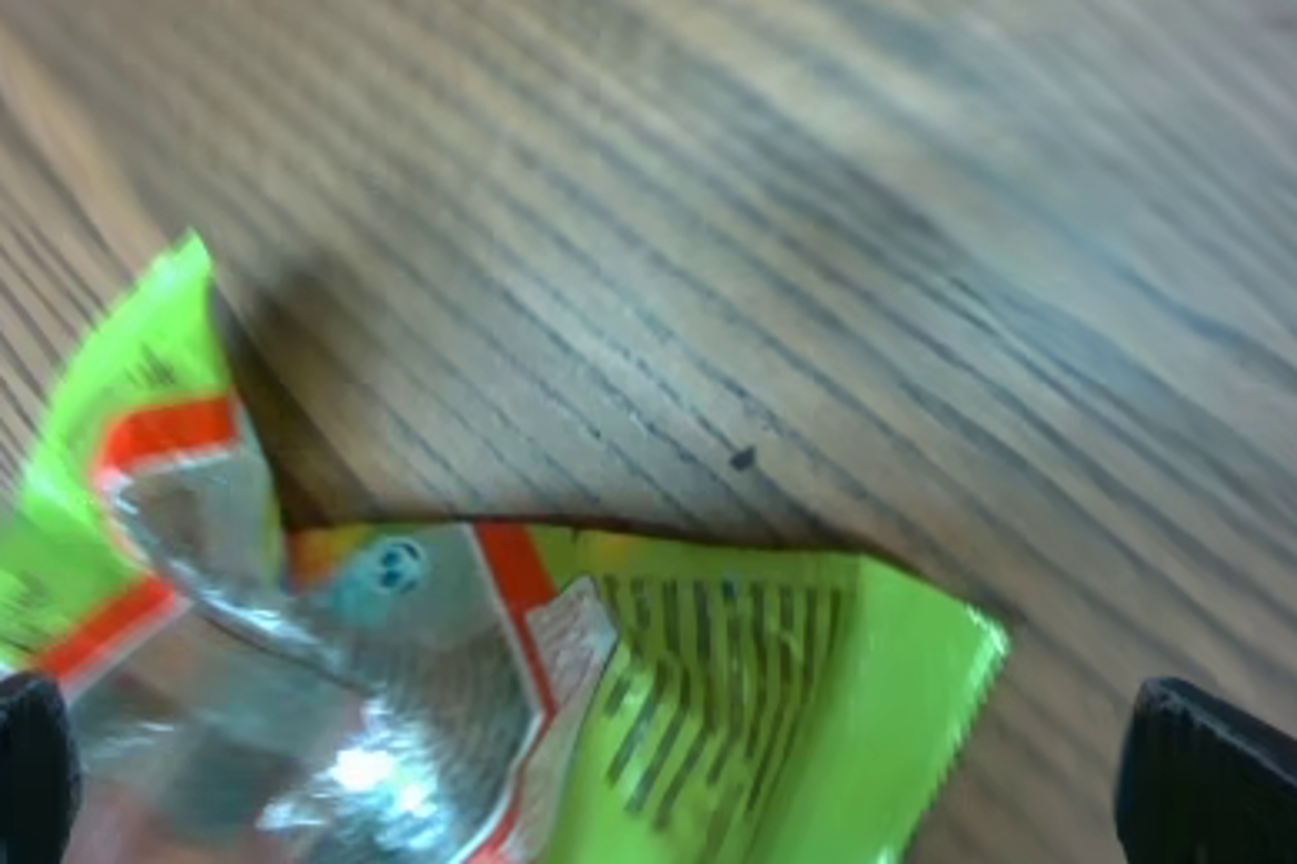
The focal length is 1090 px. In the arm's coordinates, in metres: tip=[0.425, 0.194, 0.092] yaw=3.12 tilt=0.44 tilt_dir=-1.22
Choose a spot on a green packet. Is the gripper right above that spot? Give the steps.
Green packet: at (448, 728)
Where the gripper would land: (685, 527)
Offset right in the picture: about -0.041 m
Offset up in the picture: about -0.036 m
Picture right, in the arm's axes = (cos(yaw), sin(yaw)) = (cos(3.12), sin(3.12)) = (-1.000, 0.022)
Picture up, in the arm's axes = (-sin(yaw), cos(yaw)) = (-0.022, -1.000)
Move = offset right * picture right + offset up * picture up = -0.041 * (-1.000, 0.022) + (-0.036) * (-0.022, -1.000) = (0.042, 0.035) m
New position = tip + move = (0.425, 0.194) + (0.042, 0.035) = (0.467, 0.229) m
Distance to move = sqrt(0.042^2 + 0.035^2) = 0.055 m
Lined up (within 0.02 m)? 0.055 >= 0.02, so no
